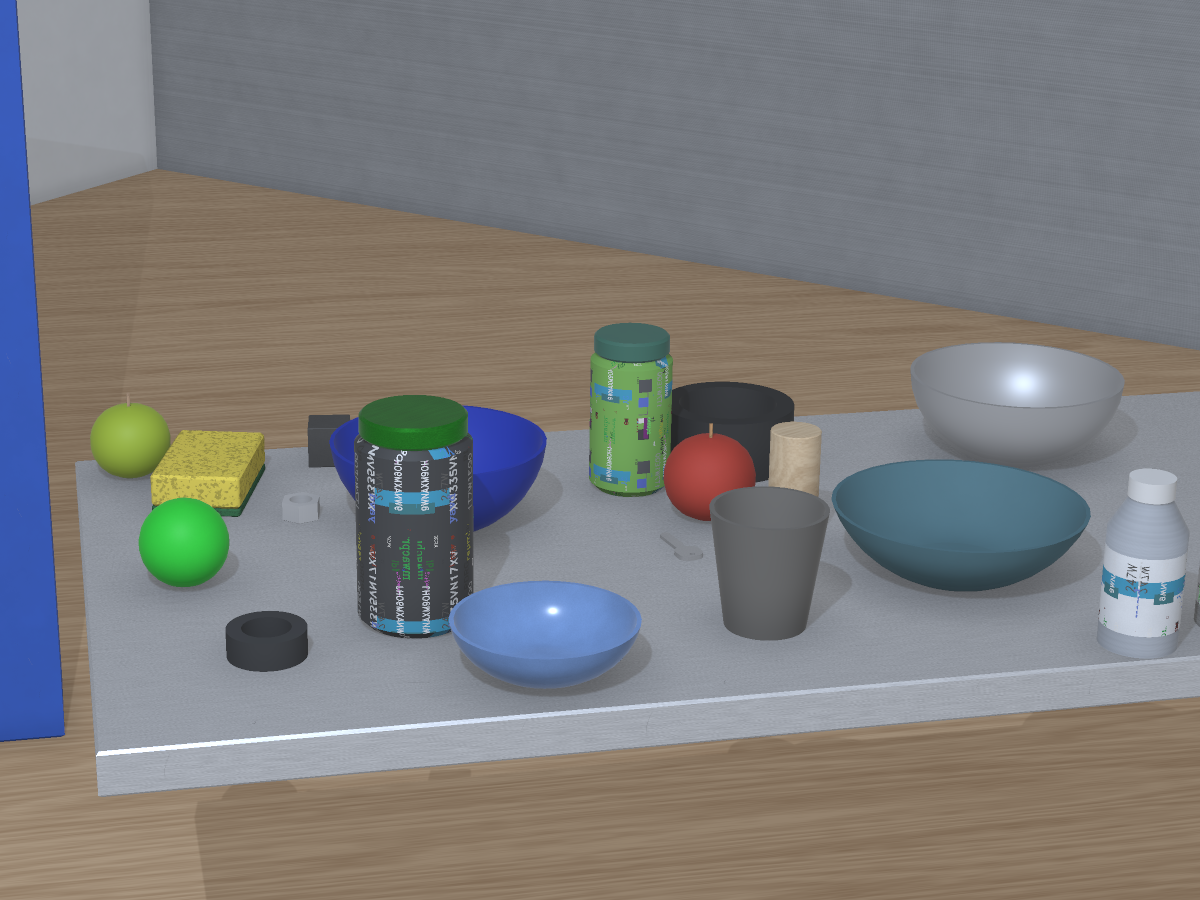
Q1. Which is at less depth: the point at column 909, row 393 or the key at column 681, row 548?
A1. The key at column 681, row 548.

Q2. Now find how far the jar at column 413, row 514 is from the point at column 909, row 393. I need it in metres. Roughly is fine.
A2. 2.7 m.

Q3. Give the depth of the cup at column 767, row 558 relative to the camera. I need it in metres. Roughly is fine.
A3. 1.6 m.

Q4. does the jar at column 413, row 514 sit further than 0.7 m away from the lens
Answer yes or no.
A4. Yes.

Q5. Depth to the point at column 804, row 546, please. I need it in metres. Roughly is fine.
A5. 1.6 m.

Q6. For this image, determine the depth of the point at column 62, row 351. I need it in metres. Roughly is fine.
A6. 4.3 m.

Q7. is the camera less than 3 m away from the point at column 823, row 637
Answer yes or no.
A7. Yes.

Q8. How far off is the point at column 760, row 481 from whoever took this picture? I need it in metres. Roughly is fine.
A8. 1.9 m.

